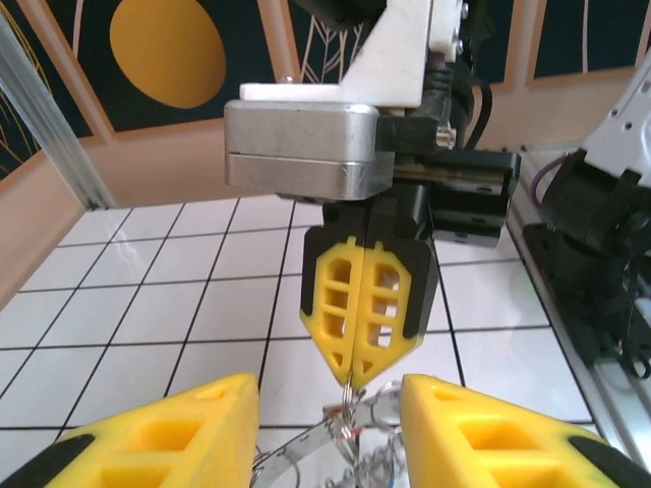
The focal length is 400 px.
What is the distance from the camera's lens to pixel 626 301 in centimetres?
39.2

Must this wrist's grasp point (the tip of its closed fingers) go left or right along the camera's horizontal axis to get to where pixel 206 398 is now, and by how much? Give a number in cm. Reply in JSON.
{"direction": "left", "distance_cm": 2.4}

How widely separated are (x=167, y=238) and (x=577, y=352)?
0.559m

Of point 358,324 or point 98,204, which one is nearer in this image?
point 358,324

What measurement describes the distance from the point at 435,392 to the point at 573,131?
723mm

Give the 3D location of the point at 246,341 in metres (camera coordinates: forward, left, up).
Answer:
(0.454, 0.087, -0.107)

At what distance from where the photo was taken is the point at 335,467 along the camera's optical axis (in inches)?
13.34

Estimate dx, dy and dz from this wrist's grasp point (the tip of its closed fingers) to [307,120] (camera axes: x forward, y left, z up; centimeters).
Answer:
(0.7, 0.5, 6.6)

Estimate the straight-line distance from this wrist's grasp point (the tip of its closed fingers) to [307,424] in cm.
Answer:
30.7

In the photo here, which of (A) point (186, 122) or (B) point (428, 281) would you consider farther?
(A) point (186, 122)

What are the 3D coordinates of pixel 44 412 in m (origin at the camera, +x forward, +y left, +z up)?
(0.423, 0.297, -0.176)

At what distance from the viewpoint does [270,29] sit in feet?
1.945

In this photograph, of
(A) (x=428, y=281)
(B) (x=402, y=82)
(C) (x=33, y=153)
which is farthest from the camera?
(C) (x=33, y=153)

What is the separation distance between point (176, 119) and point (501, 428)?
72.5 cm

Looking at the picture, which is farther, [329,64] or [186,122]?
[186,122]

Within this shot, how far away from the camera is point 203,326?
1.574ft

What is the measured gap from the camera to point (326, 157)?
10.0 centimetres

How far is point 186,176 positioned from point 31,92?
273mm

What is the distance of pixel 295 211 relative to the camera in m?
0.629

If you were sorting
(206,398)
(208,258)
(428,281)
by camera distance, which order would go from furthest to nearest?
(208,258) > (428,281) > (206,398)

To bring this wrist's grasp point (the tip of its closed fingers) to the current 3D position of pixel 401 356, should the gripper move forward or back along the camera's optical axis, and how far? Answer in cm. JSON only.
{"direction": "forward", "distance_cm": 6.5}

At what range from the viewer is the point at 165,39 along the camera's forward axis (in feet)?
1.994

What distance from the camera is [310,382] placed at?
1.322 ft

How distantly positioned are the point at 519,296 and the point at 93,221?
0.682 m

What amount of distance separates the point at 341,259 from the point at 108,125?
27.58 inches

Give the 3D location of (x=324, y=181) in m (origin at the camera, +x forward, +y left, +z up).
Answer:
(0.102, 0.000, 0.016)

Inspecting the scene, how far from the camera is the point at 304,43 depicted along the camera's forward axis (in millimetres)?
601
